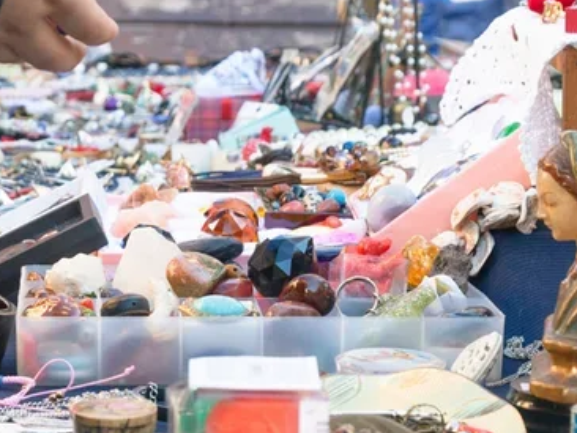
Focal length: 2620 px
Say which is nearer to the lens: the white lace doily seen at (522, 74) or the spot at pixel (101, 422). The spot at pixel (101, 422)
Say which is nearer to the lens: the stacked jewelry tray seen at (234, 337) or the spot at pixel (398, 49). The stacked jewelry tray seen at (234, 337)
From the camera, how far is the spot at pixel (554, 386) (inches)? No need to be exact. About 56 in
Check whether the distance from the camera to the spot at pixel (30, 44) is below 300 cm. Yes
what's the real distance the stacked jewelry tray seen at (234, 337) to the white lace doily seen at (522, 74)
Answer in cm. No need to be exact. About 76 cm
